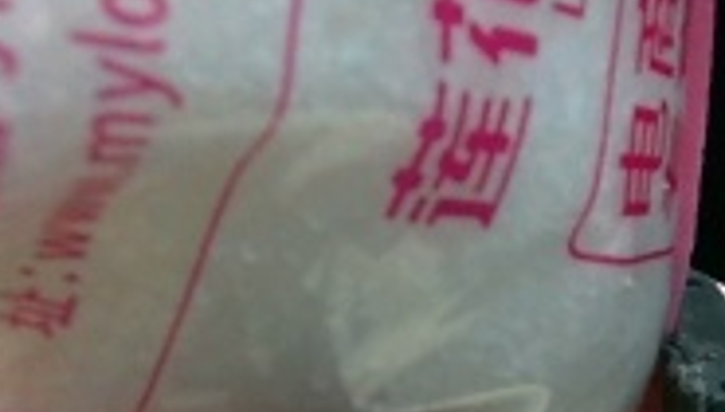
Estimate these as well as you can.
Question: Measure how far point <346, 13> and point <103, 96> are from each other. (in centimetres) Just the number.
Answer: 1.6

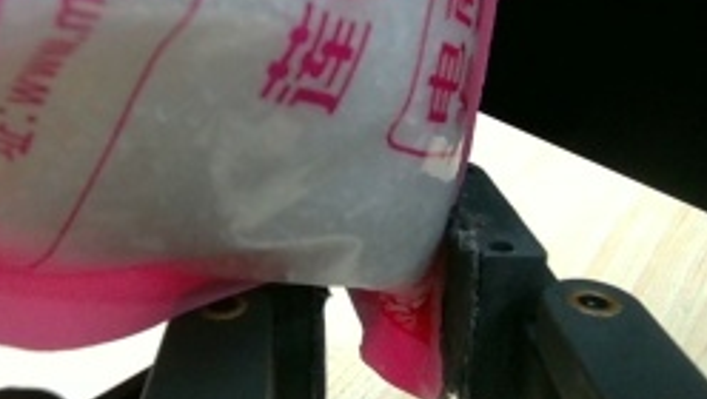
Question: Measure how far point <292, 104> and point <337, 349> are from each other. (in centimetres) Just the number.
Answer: 12.7

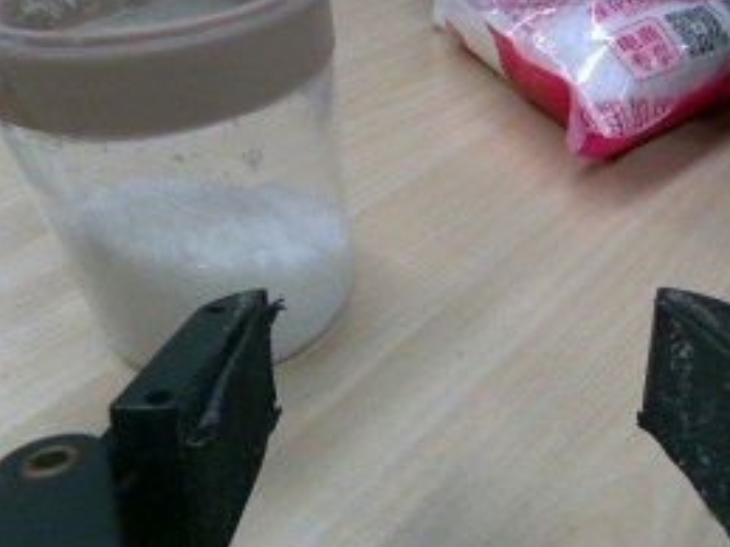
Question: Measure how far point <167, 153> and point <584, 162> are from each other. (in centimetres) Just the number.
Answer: 18.4

